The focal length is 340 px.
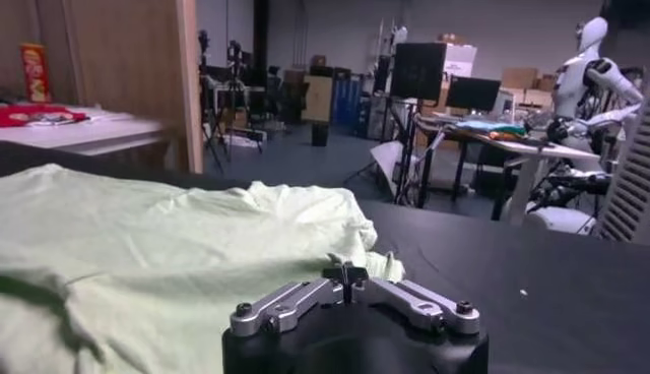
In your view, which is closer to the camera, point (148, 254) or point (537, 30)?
point (148, 254)

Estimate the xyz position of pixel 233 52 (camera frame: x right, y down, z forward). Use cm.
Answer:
(-110.6, -165.3, 393.4)

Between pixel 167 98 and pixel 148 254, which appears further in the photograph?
pixel 167 98

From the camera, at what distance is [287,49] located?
741.7cm

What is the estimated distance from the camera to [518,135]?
4.763ft

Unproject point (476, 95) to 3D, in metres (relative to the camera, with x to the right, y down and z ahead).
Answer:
(1.600, -1.037, 3.546)

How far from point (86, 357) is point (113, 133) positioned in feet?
2.851

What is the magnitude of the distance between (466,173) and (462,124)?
7.588 ft

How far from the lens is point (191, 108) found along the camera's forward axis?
104.6cm

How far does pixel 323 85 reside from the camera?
744.9 cm

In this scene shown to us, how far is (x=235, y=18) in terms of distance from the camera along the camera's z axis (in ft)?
21.511

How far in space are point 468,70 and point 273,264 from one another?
6673 millimetres

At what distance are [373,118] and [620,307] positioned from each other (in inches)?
238.95

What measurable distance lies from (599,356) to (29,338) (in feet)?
1.305

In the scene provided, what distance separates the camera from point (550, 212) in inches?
90.90

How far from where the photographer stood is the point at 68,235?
0.338 metres

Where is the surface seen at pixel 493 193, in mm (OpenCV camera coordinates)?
(1767, 12, 3537)

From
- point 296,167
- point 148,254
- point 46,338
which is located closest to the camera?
point 46,338

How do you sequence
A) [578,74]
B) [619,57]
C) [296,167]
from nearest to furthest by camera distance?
[578,74] < [296,167] < [619,57]

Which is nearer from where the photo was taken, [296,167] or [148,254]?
[148,254]

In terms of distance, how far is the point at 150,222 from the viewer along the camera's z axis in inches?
14.76

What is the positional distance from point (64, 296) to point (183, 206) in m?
0.184

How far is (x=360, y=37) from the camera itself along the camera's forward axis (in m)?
7.188
